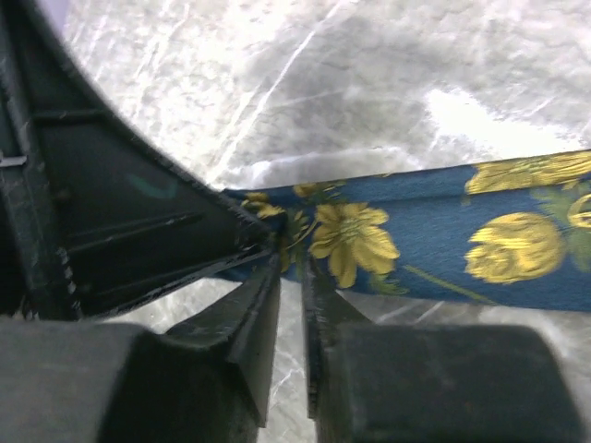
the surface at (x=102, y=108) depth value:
11 centimeters
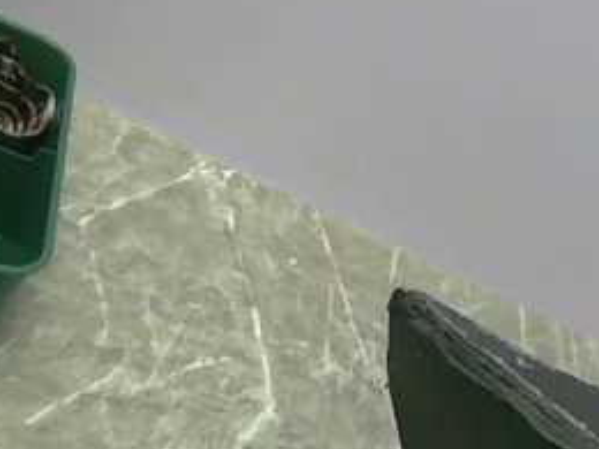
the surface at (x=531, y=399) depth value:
10 centimeters
